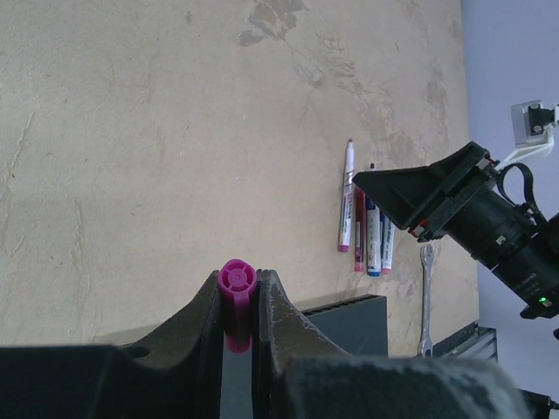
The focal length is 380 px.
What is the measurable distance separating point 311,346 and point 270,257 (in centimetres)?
27.1

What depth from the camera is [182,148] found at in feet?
0.956

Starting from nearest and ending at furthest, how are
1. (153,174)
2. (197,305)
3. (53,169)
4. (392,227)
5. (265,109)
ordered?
(197,305), (53,169), (153,174), (265,109), (392,227)

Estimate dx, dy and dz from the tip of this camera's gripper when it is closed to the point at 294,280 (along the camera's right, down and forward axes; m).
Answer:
(0.028, 0.045, 0.226)

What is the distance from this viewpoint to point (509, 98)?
2.453 ft

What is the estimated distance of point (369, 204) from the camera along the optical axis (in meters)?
0.461

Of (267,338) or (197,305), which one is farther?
(197,305)

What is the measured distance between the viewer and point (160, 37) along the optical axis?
283 millimetres

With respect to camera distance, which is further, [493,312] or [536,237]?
[493,312]

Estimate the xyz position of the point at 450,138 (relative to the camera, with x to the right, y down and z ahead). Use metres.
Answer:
(0.301, -0.126, 0.673)

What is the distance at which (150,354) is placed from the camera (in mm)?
70

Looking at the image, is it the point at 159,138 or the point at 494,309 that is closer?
the point at 159,138

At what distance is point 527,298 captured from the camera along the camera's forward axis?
1.046 feet

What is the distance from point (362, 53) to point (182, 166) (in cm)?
31.3

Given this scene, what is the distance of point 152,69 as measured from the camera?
276 mm

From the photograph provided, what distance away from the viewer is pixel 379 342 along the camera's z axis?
433mm

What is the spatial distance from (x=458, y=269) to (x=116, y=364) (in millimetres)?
722

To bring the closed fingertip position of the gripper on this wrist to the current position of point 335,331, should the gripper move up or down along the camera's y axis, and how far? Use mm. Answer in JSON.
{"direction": "down", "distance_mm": 97}

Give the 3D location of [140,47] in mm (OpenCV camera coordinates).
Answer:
(-102, -118, 270)

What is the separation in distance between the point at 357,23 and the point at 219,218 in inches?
13.09

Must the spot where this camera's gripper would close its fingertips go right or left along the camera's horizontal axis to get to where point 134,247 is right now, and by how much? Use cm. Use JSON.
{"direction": "left", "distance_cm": 8.9}

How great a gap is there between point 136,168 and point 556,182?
0.738 metres

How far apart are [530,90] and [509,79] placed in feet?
0.149

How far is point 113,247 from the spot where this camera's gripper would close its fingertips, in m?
0.143

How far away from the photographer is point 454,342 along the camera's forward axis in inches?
25.44

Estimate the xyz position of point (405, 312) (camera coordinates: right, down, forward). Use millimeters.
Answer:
(175, 144, 526)

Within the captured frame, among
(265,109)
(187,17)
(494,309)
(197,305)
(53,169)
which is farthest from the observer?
(494,309)
